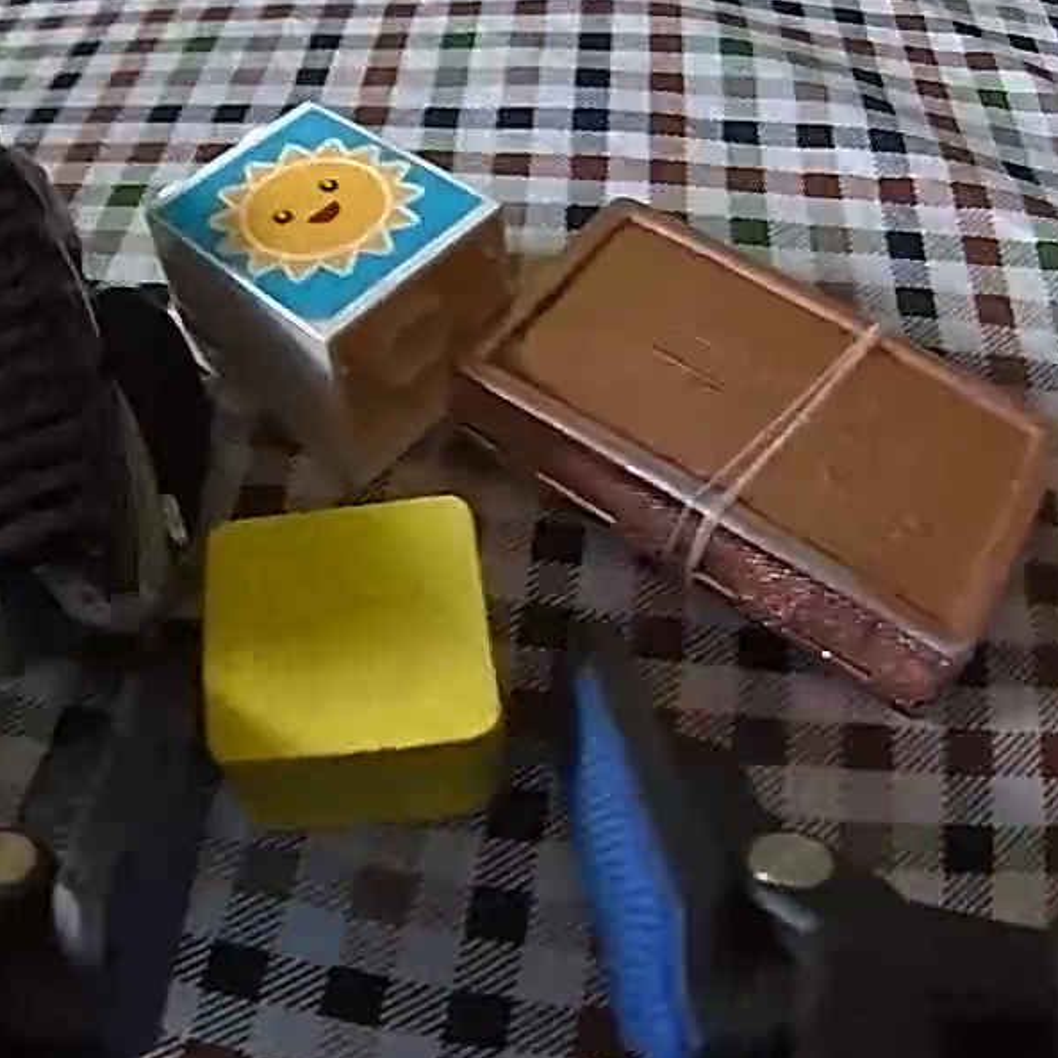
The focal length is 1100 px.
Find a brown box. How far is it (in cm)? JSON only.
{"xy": [848, 487], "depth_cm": 12.0}
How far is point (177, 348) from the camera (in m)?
0.14
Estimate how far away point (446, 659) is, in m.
0.11
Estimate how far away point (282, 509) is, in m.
0.15
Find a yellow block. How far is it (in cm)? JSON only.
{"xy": [343, 639], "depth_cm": 10.8}
